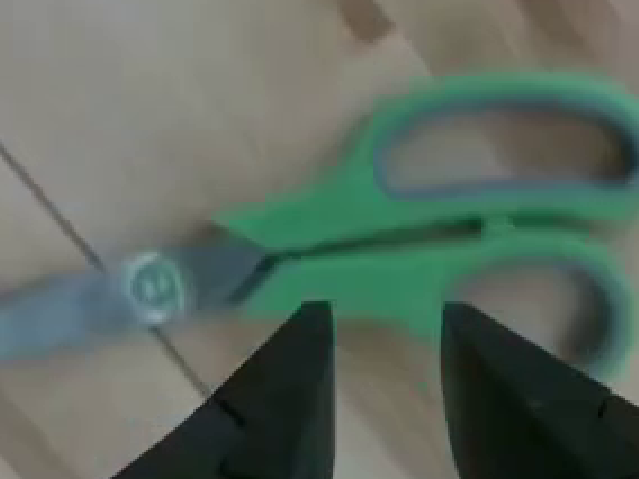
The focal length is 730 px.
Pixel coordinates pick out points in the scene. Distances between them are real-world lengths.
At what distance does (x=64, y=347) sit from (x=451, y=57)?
0.113 metres

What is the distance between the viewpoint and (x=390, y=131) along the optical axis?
0.164 metres

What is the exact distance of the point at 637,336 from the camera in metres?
0.177

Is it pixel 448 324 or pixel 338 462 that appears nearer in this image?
pixel 448 324

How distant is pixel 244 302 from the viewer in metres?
0.168

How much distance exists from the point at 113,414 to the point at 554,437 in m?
0.129

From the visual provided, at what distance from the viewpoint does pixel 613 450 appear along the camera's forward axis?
6.4cm

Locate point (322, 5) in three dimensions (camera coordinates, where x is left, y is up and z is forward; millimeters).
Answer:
(-1, 54, 166)

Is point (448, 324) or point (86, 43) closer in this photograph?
point (448, 324)

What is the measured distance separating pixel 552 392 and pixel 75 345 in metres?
0.125

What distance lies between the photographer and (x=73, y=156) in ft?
0.548

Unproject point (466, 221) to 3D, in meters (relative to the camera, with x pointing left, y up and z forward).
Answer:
(-0.035, 0.004, 0.171)

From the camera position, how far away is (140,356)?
0.172m

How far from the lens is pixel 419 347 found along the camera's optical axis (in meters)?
0.176

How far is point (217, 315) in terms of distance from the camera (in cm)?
17.2

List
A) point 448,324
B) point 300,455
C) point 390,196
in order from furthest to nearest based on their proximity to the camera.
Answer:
point 390,196, point 448,324, point 300,455

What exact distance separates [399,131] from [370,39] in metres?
0.023

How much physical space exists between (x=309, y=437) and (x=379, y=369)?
11.1 cm

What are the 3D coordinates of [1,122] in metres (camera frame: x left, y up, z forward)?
(0.072, 0.027, 0.166)

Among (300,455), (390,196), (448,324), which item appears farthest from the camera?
(390,196)

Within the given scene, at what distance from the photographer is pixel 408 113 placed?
0.540 ft

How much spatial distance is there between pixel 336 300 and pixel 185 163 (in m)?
0.047

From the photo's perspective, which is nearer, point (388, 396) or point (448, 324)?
point (448, 324)
